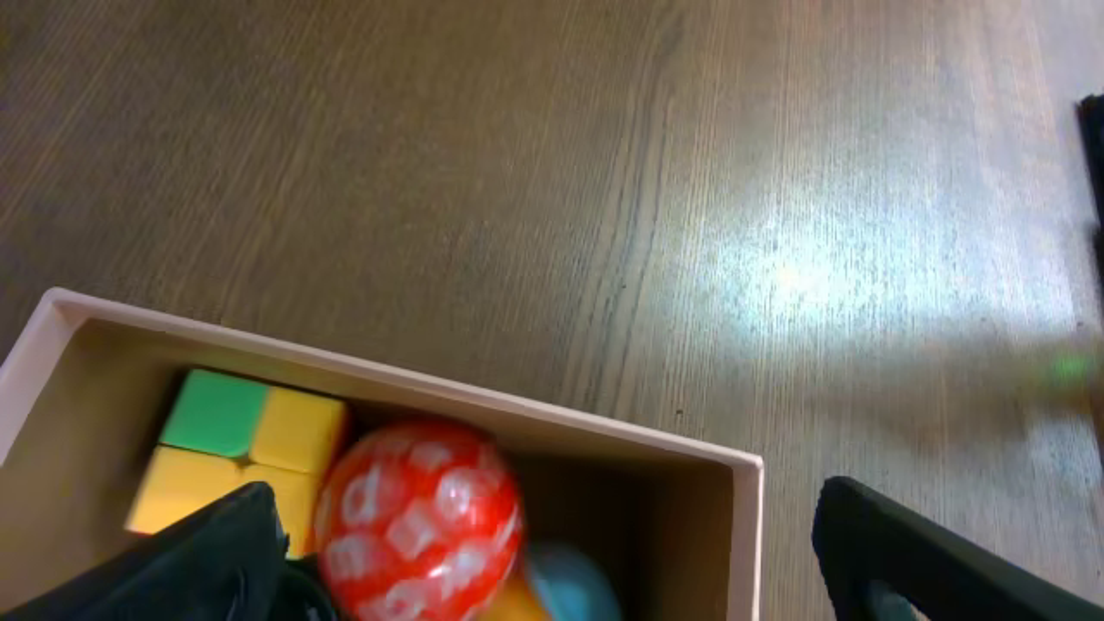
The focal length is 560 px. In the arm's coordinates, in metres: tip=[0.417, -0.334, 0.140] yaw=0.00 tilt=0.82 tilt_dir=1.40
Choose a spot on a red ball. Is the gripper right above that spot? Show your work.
Red ball: pixel (420, 501)
Where the gripper would land: (499, 513)
Gap right in the picture ≈ -0.025 m
Gap up in the picture ≈ 0.003 m
Picture right, in the arm's axes = (cos(yaw), sin(yaw)) = (cos(0.00), sin(0.00)) = (1.000, 0.000)
Picture up, in the arm's axes = (-sin(yaw), cos(yaw)) = (0.000, 1.000)
Move = gap right * picture right + gap up * picture up = -0.025 * (1.000, 0.000) + 0.003 * (0.000, 1.000) = (-0.025, 0.003) m
New position = tip + move = (0.417, -0.334) + (-0.025, 0.003) = (0.392, -0.331) m
Length of the move = sqrt((-0.025)^2 + 0.003^2) = 0.025 m
Lined up (within 0.02 m)? 0.025 >= 0.02, so no
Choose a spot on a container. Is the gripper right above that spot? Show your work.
Container: pixel (646, 494)
Where the gripper would land: (499, 513)
Gap right in the picture ≈ 0.067 m
Gap up in the picture ≈ 0.008 m
Picture right, in the arm's axes = (cos(yaw), sin(yaw)) = (cos(0.00), sin(0.00)) = (1.000, 0.000)
Picture up, in the arm's axes = (-sin(yaw), cos(yaw)) = (0.000, 1.000)
Move = gap right * picture right + gap up * picture up = 0.067 * (1.000, 0.000) + 0.008 * (0.000, 1.000) = (0.067, 0.008) m
New position = tip + move = (0.417, -0.334) + (0.067, 0.008) = (0.484, -0.326) m
Length of the move = sqrt(0.067^2 + 0.008^2) = 0.067 m
Lined up (within 0.02 m)? 0.067 >= 0.02, so no
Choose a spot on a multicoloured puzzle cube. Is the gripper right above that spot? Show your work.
Multicoloured puzzle cube: pixel (250, 430)
Where the gripper would land: (499, 513)
Gap right in the picture ≈ -0.079 m
Gap up in the picture ≈ 0.023 m
Picture right, in the arm's axes = (cos(yaw), sin(yaw)) = (cos(0.00), sin(0.00)) = (1.000, 0.000)
Picture up, in the arm's axes = (-sin(yaw), cos(yaw)) = (0.000, 1.000)
Move = gap right * picture right + gap up * picture up = -0.079 * (1.000, 0.000) + 0.023 * (0.000, 1.000) = (-0.079, 0.023) m
New position = tip + move = (0.417, -0.334) + (-0.079, 0.023) = (0.338, -0.311) m
Length of the move = sqrt((-0.079)^2 + 0.023^2) = 0.082 m
Lined up (within 0.02 m)? 0.082 >= 0.02, so no
